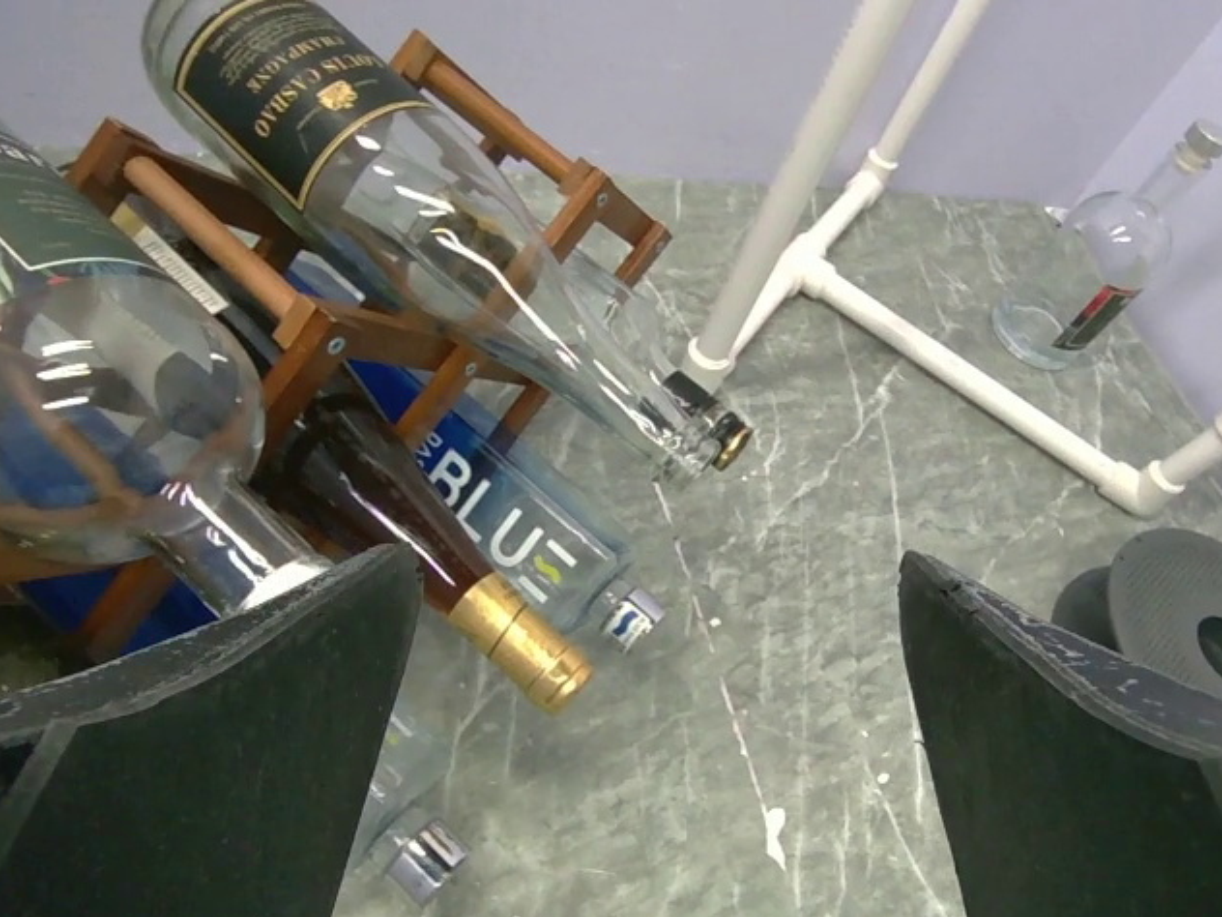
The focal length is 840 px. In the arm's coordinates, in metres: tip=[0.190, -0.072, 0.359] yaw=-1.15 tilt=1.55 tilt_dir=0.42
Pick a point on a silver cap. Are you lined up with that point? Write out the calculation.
Silver cap: at (434, 852)
Where the gripper would land, going straight down: (464, 912)
Gap right in the picture ≈ -0.022 m
Gap up in the picture ≈ 0.009 m
Picture right, in the arm's axes = (cos(yaw), sin(yaw)) = (cos(-1.15), sin(-1.15)) = (0.408, -0.913)
Picture up, in the arm's axes = (-sin(yaw), cos(yaw)) = (0.913, 0.408)
Move = gap right · picture right + gap up · picture up = -0.022 · (0.408, -0.913) + 0.009 · (0.913, 0.408) = (-0.001, 0.024) m
Target = tip + move = (0.190, -0.072) + (-0.001, 0.024) = (0.189, -0.048) m
Distance to move = √((-0.001)² + 0.024²) = 0.024 m
Lined up (within 0.02 m)? 0.024 ≥ 0.02, so no
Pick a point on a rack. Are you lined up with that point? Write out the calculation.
Rack: at (331, 333)
Where the gripper would land, going straight down: (464, 912)
Gap right in the picture ≈ -0.097 m
Gap up in the picture ≈ 0.146 m
Picture right, in the arm's axes = (cos(yaw), sin(yaw)) = (cos(-1.15), sin(-1.15)) = (0.408, -0.913)
Picture up, in the arm's axes = (-sin(yaw), cos(yaw)) = (0.913, 0.408)
Move = gap right · picture right + gap up · picture up = -0.097 · (0.408, -0.913) + 0.146 · (0.913, 0.408) = (0.094, 0.148) m
Target = tip + move = (0.190, -0.072) + (0.094, 0.148) = (0.284, 0.076) m
Distance to move = √(0.094² + 0.148²) = 0.175 m
Lined up (within 0.02 m)? 0.175 ≥ 0.02, so no
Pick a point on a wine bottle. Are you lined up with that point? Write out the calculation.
Wine bottle: at (331, 136)
Where the gripper would land, going straight down: (464, 912)
Gap right in the picture ≈ -0.118 m
Gap up in the picture ≈ 0.230 m
Picture right, in the arm's axes = (cos(yaw), sin(yaw)) = (cos(-1.15), sin(-1.15)) = (0.408, -0.913)
Picture up, in the arm's axes = (-sin(yaw), cos(yaw)) = (0.913, 0.408)
Move = gap right · picture right + gap up · picture up = -0.118 · (0.408, -0.913) + 0.230 · (0.913, 0.408) = (0.162, 0.202) m
Target = tip + move = (0.190, -0.072) + (0.162, 0.202) = (0.352, 0.130) m
Distance to move = √(0.162² + 0.202²) = 0.259 m
Lined up (within 0.02 m)? 0.259 ≥ 0.02, so no
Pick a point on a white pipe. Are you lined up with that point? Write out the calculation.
White pipe: at (847, 95)
Where the gripper would land, going straight down: (464, 912)
Gap right in the picture ≈ 0.110 m
Gap up in the picture ≈ 0.348 m
Picture right, in the arm's axes = (cos(yaw), sin(yaw)) = (cos(-1.15), sin(-1.15)) = (0.408, -0.913)
Picture up, in the arm's axes = (-sin(yaw), cos(yaw)) = (0.913, 0.408)
Move = gap right · picture right + gap up · picture up = 0.110 · (0.408, -0.913) + 0.348 · (0.913, 0.408) = (0.363, 0.042) m
Target = tip + move = (0.190, -0.072) + (0.363, 0.042) = (0.553, -0.030) m
Distance to move = √(0.363² + 0.042²) = 0.365 m
Lined up (within 0.02 m)? 0.365 ≥ 0.02, so no
